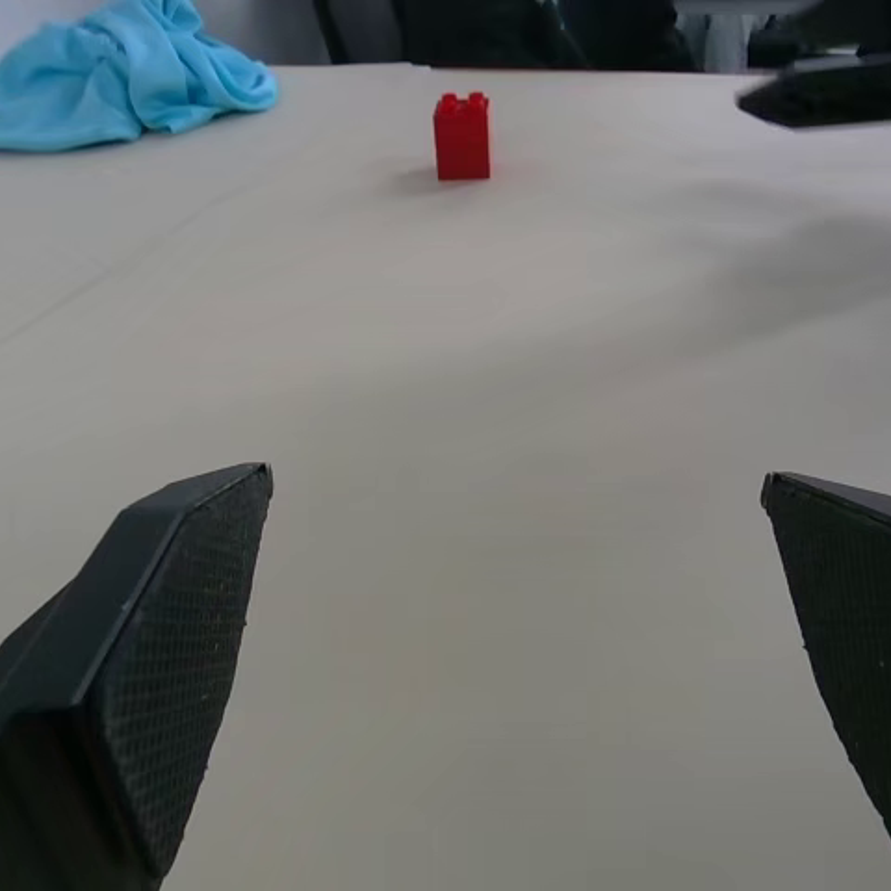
The red cube has a width of 33 mm.
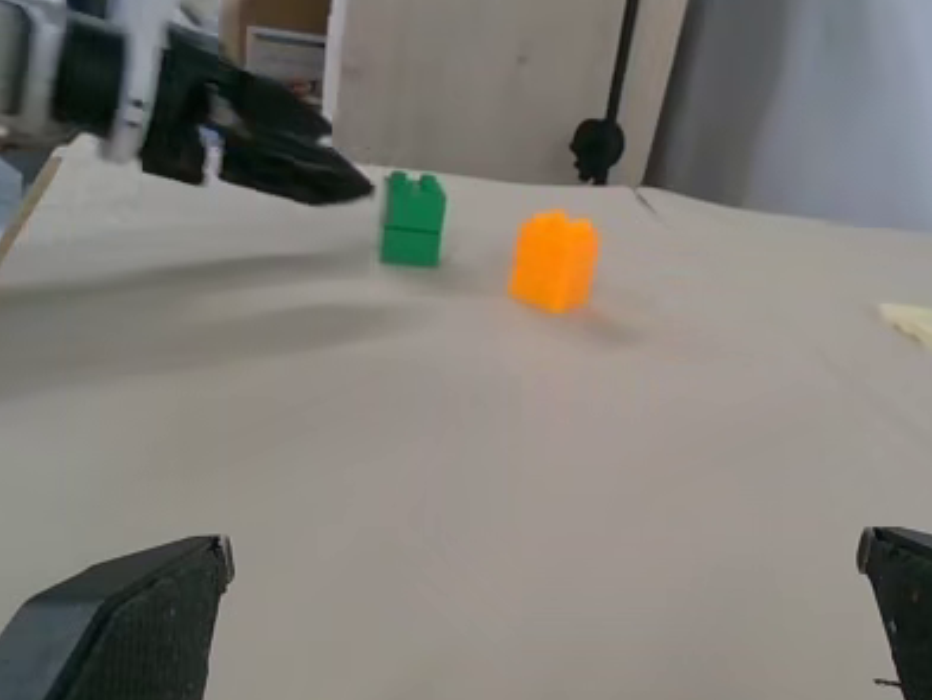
The orange-yellow cube has a width of 41 mm.
